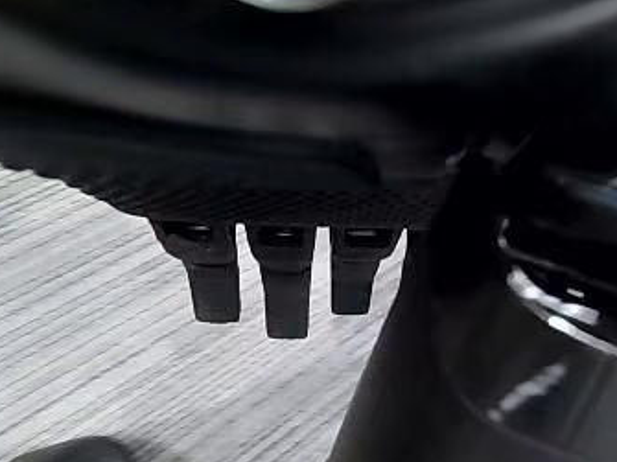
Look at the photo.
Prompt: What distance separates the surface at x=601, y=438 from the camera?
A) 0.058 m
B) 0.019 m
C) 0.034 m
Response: A

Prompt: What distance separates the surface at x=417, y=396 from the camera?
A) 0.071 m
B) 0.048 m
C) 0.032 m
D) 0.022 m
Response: A

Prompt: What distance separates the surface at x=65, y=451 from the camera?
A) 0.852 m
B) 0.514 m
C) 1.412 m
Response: B

